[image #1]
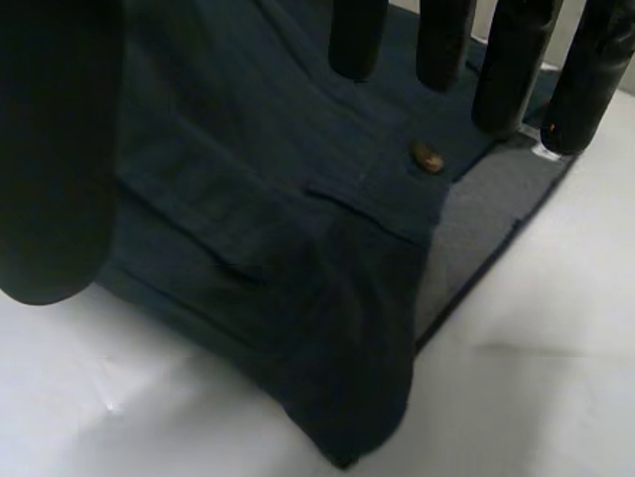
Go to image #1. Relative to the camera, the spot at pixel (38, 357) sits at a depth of 6 inches.
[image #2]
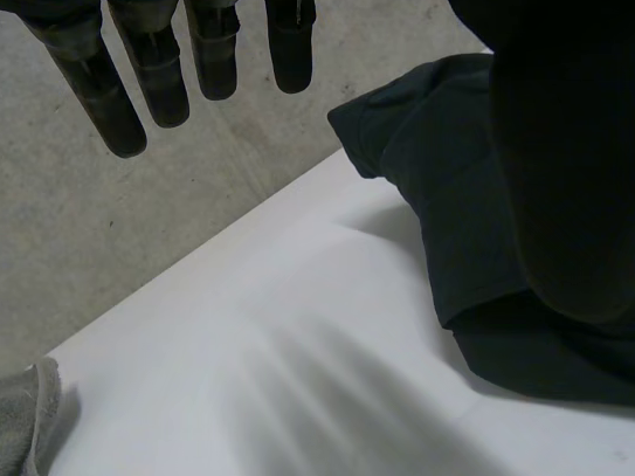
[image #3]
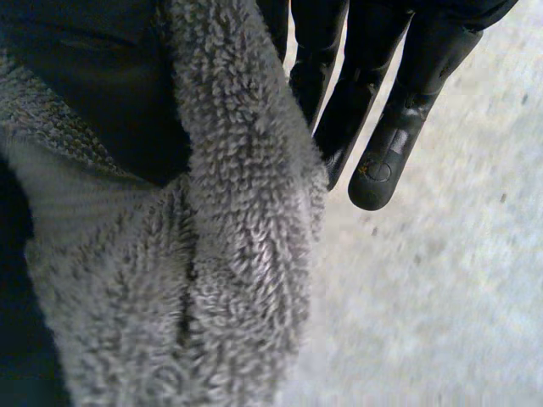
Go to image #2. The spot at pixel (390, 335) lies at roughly 11 inches from the camera.
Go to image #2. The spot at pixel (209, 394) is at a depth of 13 inches.
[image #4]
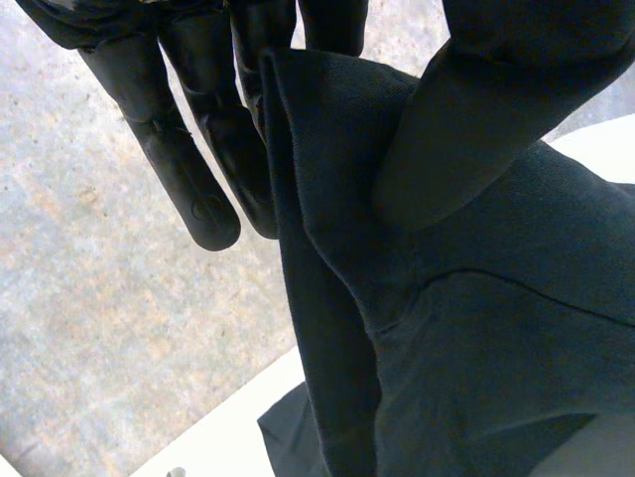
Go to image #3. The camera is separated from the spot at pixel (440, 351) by 19 inches.
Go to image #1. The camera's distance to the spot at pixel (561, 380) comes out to 7 inches.
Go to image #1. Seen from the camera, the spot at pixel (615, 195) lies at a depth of 13 inches.
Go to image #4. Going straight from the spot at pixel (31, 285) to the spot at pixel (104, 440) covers 11 inches.
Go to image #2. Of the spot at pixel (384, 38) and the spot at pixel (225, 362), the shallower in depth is the spot at pixel (225, 362).
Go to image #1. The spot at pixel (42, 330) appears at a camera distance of 7 inches.
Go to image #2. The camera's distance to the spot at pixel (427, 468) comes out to 8 inches.
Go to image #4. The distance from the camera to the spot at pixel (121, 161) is 25 inches.
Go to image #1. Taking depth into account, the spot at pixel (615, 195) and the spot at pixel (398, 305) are 8 inches apart.
